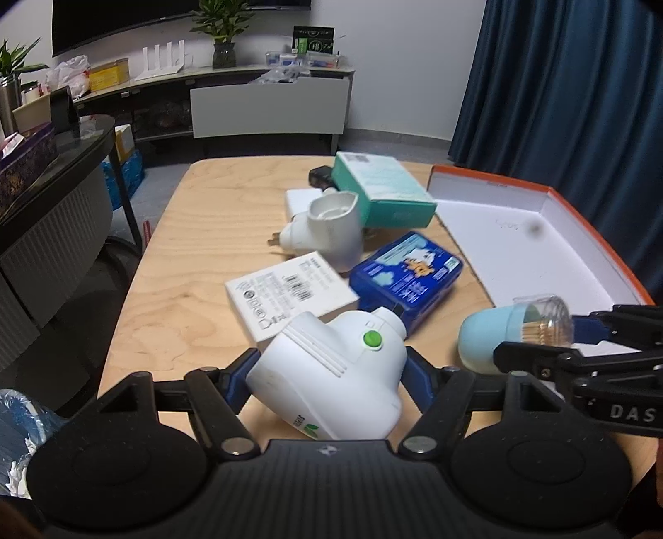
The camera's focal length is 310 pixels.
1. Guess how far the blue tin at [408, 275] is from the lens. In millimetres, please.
The depth is 193 mm.
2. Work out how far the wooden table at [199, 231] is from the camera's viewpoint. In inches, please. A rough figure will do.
It's about 10 in away.
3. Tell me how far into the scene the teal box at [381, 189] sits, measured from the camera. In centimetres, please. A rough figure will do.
That's 23 cm.
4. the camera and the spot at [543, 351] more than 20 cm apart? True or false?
false
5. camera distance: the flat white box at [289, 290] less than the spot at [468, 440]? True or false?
false
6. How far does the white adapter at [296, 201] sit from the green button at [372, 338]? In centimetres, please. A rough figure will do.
It's about 17 cm.
